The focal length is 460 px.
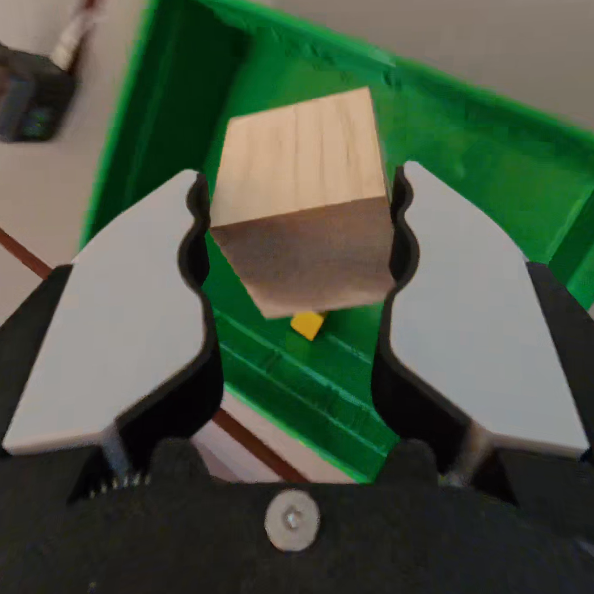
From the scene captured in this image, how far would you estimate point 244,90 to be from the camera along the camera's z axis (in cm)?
33.3

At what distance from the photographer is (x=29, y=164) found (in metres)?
0.44

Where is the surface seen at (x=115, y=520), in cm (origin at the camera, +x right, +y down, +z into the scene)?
(-2.0, 2.3, 5.6)

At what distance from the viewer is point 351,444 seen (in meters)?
0.30

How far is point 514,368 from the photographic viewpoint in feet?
0.24

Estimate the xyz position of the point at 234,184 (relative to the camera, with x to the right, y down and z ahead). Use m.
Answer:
(-0.018, -0.035, 0.131)

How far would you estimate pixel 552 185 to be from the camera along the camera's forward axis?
27.9cm

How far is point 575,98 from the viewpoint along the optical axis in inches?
10.26

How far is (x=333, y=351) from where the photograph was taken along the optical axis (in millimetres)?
361

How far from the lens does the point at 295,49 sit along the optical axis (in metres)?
0.28

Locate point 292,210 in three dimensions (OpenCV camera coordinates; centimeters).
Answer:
(-0.1, -2.5, 12.1)

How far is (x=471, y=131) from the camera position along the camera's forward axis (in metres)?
0.28
